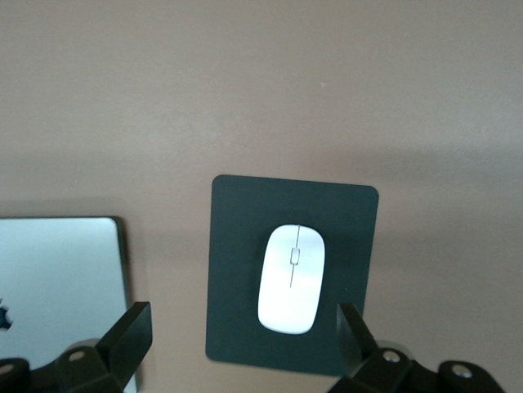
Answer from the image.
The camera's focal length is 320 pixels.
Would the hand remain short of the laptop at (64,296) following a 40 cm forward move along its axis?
No
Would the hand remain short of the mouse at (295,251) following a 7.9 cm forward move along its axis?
Yes
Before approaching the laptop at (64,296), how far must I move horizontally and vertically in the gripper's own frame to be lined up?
20.8 cm to the left and 5.8 cm down
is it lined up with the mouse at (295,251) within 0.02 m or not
No
